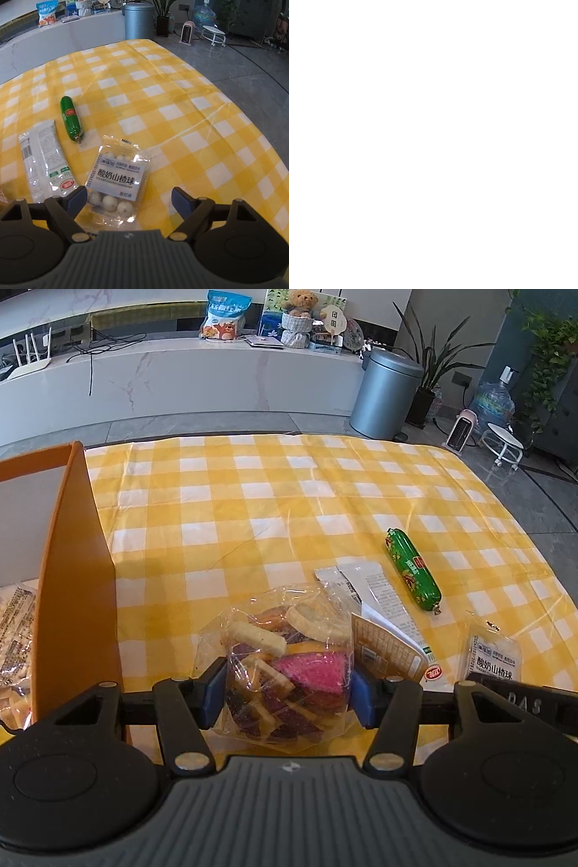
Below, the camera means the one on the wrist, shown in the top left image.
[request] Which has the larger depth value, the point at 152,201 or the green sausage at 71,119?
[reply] green sausage at 71,119
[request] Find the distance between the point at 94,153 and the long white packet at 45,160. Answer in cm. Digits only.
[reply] 6.2
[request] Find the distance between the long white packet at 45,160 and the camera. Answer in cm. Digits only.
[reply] 17.4
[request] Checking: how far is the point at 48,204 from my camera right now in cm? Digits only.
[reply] 7.5
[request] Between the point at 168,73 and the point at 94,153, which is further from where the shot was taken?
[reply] point at 168,73
